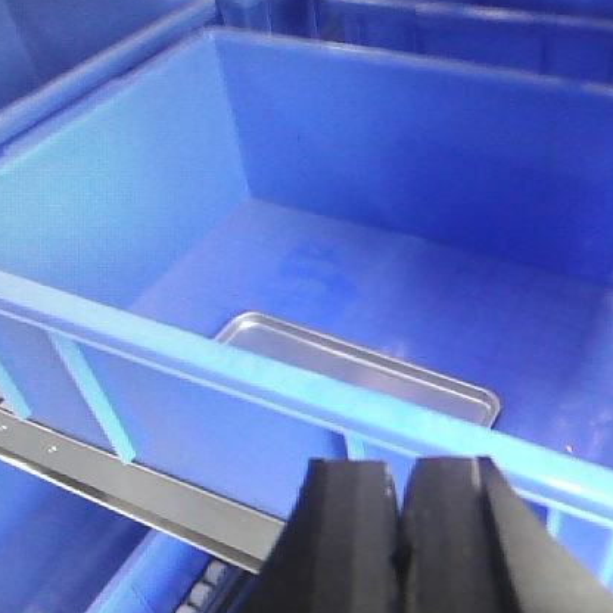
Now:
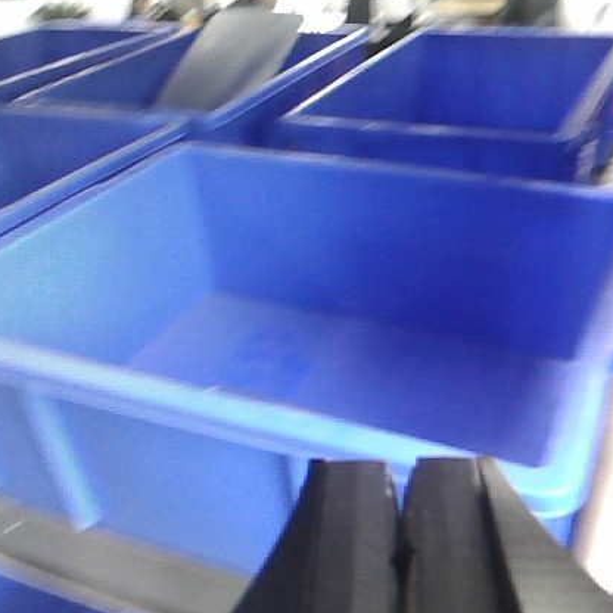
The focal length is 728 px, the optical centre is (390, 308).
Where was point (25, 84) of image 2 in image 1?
out of view
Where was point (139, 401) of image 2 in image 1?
[174, 361]
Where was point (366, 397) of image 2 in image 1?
[417, 328]
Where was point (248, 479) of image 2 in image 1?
[297, 447]
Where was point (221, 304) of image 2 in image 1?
[258, 212]
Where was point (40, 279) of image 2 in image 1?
[61, 190]
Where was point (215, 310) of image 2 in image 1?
[252, 219]
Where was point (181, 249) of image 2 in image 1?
[215, 152]
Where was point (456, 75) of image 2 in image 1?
out of view
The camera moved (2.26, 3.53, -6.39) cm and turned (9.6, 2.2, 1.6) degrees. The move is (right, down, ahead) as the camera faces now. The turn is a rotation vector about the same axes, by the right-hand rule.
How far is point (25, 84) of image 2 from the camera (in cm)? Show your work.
Same point in image 1: out of view, so can't triangulate
Depth by eye ≈ 102.4 cm
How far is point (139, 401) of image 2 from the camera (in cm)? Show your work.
Same point in image 1: (174, 361)
Lens distortion: small
Without the rotation = (174, 361) rotated by (-9.6, -2.2, -1.6) degrees = (140, 495)
Parallax in y = 495 - 401 = 94 px
Pixels from centre = 495 - 308 = 187 px
Depth = (focal length × move down - pixels from centre × move ahead) / parallax = (728 × 3.53 - 187 × (-6.39)) / 94 = (2569.84 - (-1194.93)) / 94 = 3764.77 / 94 = 40.1 cm
